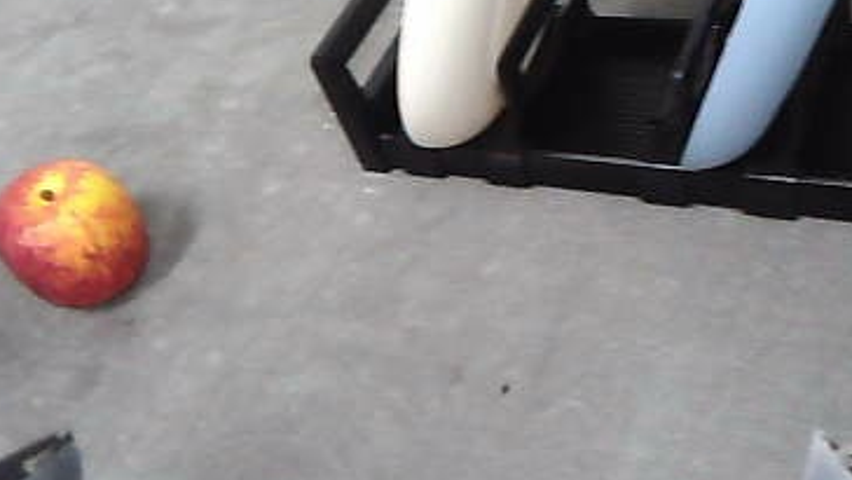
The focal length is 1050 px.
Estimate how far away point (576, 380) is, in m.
0.451
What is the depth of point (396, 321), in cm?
49.9
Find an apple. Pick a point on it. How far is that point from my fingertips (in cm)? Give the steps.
Where the fingertips would meet: at (467, 463), depth ≈ 13.4 cm
Apple: at (66, 228), depth ≈ 52.3 cm
Forward = object depth - fingertip depth = 52.3 - 13.4 = 38.9 cm
Right of the fingertips ≈ -19.8 cm
Down from the fingertips ≈ -4.1 cm
Straight-line distance = √(forward² + right² + down²) = √(38.9² + (-19.8)² + (-4.1)²) = 43.8 cm
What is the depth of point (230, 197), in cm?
59.1
